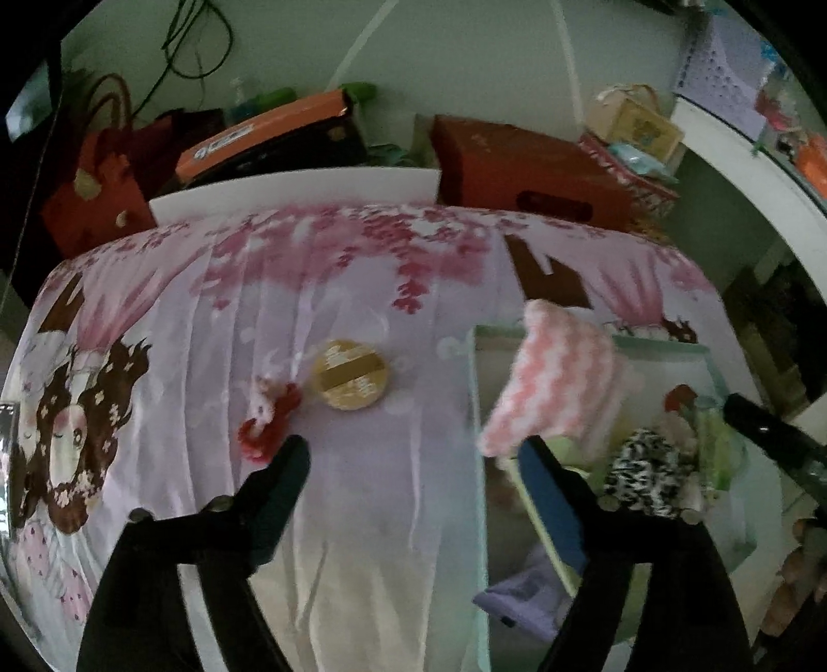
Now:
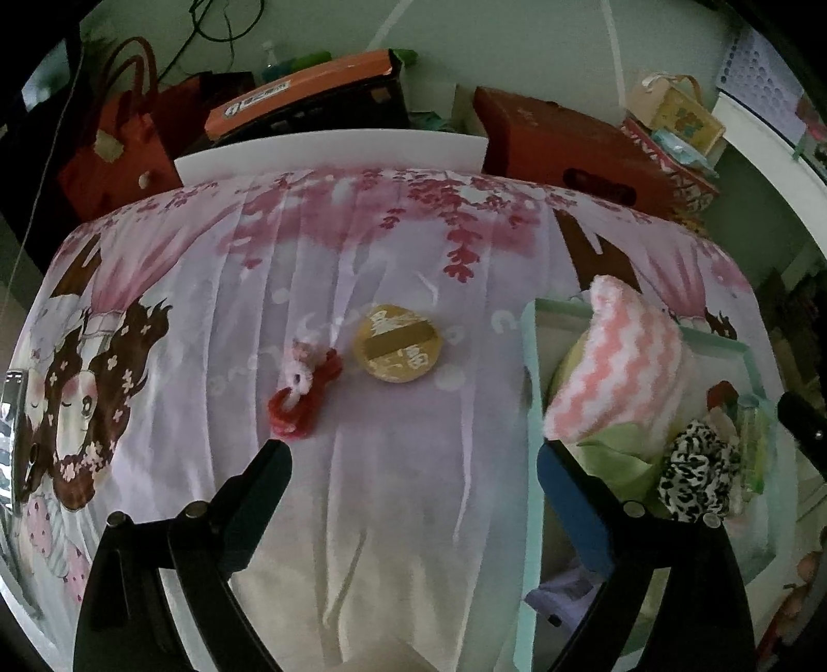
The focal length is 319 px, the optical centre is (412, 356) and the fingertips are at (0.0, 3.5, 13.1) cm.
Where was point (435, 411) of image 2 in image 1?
[386, 434]
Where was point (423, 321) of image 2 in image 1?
[371, 353]
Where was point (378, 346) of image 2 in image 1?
[332, 378]
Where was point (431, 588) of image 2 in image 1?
[391, 593]
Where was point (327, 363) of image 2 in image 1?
[288, 395]
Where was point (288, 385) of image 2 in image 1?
[253, 416]
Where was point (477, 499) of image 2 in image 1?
[427, 512]
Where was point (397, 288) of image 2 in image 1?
[351, 322]
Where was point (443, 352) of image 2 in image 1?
[391, 381]
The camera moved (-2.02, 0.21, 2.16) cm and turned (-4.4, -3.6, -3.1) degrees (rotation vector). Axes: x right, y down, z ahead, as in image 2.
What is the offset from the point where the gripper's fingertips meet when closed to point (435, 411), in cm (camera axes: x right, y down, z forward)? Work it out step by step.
In image 1: (386, 434)
Lens distortion: small
With the camera's turn undone = (386, 434) rotated by (4.4, 3.6, 3.1) degrees = (403, 407)
Shift in x = 403 − 435 = -32 px
Pixels from centre = 403 − 412 = -9 px
Depth = (focal length × move right − pixels from centre × move ahead) / shift = (319 × (-2.02) − (-9) × 2.16) / (-32) = (-644.38 − (-19.44)) / (-32) = -624.94 / (-32) = 19.5 cm
Right of the camera = (x − centre x) × depth / focal length = (435 − 412) × 19.5 / 319 = 1.4 cm
Down from the camera = (y − centre y) × depth / focal length = (411 − 356) × 19.5 / 319 = 3.4 cm
From the fingertips = (right, down, depth) − fingertips = (1.4, 3.4, 19.5) − (0.0, 3.5, 13.1) = (1.4, -0.1, 6.4) cm
Would the fingertips close on that exact spot? no
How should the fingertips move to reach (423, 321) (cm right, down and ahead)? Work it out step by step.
In image 1: (371, 353)
Lens distortion: small
With the camera's turn undone = (371, 353) rotated by (4.4, 3.6, 3.1) degrees = (392, 327)
Shift in x = 392 − 423 = -31 px
Pixels from centre = 392 − 412 = -20 px
Depth = (focal length × move right − pixels from centre × move ahead) / shift = (319 × (-2.02) − (-20) × 2.16) / (-31) = (-644.38 − (-43.2)) / (-31) = -601.18 / (-31) = 19.4 cm
Right of the camera = (x − centre x) × depth / focal length = (423 − 412) × 19.4 / 319 = 0.7 cm
Down from the camera = (y − centre y) × depth / focal length = (321 − 356) × 19.4 / 319 = -2.1 cm
From the fingertips = (right, down, depth) − fingertips = (0.7, -2.1, 19.4) − (0.0, 3.5, 13.1) = (0.7, -5.6, 6.3) cm
Would the fingertips close on that exact spot? no
